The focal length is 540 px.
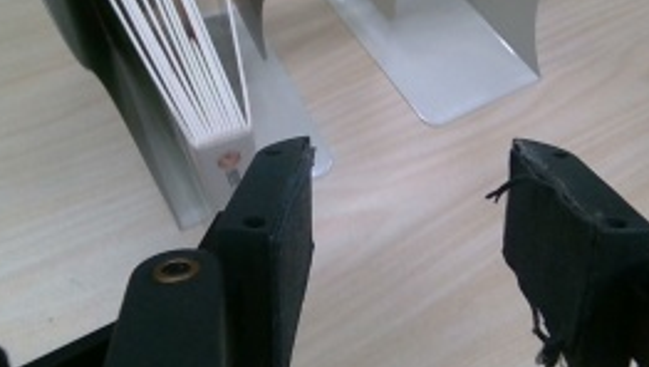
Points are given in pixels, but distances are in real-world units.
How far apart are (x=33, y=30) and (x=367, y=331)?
0.861ft

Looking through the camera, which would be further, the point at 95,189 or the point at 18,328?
the point at 95,189

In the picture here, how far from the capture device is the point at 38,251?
26.0 centimetres

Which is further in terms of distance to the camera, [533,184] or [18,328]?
[18,328]

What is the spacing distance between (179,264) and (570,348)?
0.191 ft

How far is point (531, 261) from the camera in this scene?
0.093 meters

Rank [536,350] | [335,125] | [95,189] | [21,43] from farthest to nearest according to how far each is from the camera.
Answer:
[21,43] > [335,125] > [95,189] > [536,350]

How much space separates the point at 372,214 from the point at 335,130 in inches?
2.16

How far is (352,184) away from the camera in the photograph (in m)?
0.282

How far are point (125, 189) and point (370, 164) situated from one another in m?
0.125

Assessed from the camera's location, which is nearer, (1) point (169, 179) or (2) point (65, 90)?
(1) point (169, 179)

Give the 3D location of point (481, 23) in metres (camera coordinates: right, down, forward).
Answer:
(0.105, -0.106, 0.345)

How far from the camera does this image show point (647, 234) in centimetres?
7.1

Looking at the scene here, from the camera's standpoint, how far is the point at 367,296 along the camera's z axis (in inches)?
9.93

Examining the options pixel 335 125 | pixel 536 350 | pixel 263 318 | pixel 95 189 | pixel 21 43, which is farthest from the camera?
pixel 21 43

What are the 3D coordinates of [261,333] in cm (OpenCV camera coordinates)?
(-0.9, 2.2, 8.1)

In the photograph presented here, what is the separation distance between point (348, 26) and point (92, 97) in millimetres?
156

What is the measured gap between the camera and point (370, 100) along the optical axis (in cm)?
31.0

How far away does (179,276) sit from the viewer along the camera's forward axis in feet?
0.238

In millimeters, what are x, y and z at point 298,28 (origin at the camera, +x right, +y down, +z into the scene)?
(-16, -98, 337)

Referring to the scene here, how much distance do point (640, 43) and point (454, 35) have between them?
0.130 metres

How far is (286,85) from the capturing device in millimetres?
313

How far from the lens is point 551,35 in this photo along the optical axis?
1.127 feet
